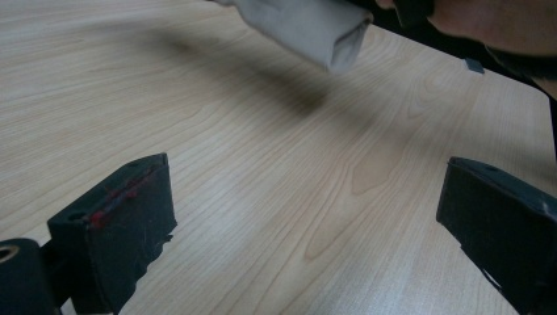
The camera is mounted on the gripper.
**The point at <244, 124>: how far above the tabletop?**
About 0.0 centimetres

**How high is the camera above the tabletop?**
About 13.3 centimetres

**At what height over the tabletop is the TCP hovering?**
About 5.3 centimetres

